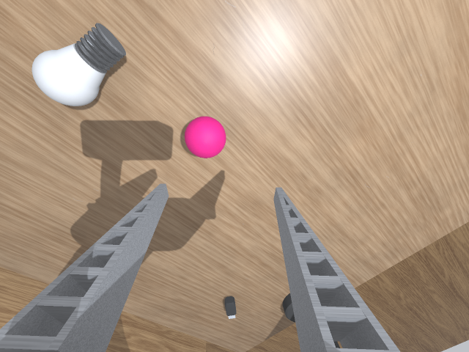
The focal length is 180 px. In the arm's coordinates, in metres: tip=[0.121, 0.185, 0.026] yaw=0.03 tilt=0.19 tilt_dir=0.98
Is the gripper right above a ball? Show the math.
Ball: at (205, 137)
Spot straight below the gripper: (219, 153)
Gap right in the picture ≈ -0.013 m
Gap up in the picture ≈ 0.020 m
Picture right, in the arm's axes = (cos(yaw), sin(yaw)) = (cos(0.03), sin(0.03)) = (1.000, 0.030)
Picture up, in the arm's axes = (-sin(yaw), cos(yaw)) = (-0.030, 1.000)
Move = gap right × picture right + gap up × picture up = -0.013 × (1.000, 0.030) + 0.020 × (-0.030, 1.000) = (-0.014, 0.020) m
New position = tip + move = (0.121, 0.185) + (-0.014, 0.020) = (0.107, 0.205) m
Distance to move = √((-0.014)² + 0.020²) = 0.024 m
Lined up (within 0.02 m)? 0.024 ≥ 0.02, so no
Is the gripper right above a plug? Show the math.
Plug: at (230, 306)
Spot straight below the gripper: (219, 153)
Gap right in the picture ≈ 0.016 m
Gap up in the picture ≈ -0.302 m
Picture right, in the arm's axes = (cos(yaw), sin(yaw)) = (cos(0.03), sin(0.03)) = (1.000, 0.030)
Picture up, in the arm's axes = (-sin(yaw), cos(yaw)) = (-0.030, 1.000)
Move = gap right × picture right + gap up × picture up = 0.016 × (1.000, 0.030) + (-0.302) × (-0.030, 1.000) = (0.025, -0.302) m
New position = tip + move = (0.121, 0.185) + (0.025, -0.302) = (0.146, -0.117) m
Distance to move = √(0.025² + (-0.302)²) = 0.303 m
Lined up (within 0.02 m)? 0.303 ≥ 0.02, so no
